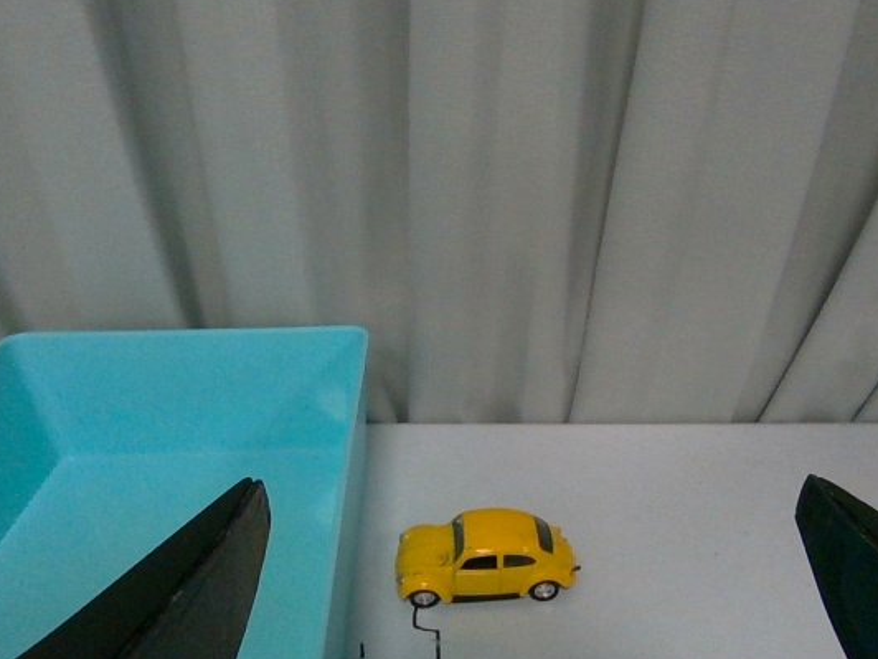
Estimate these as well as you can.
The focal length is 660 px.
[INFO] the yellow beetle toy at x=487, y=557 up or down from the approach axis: down
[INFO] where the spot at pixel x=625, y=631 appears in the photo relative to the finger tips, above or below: below
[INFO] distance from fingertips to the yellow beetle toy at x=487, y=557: 0.29m
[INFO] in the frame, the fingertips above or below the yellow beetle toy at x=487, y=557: above
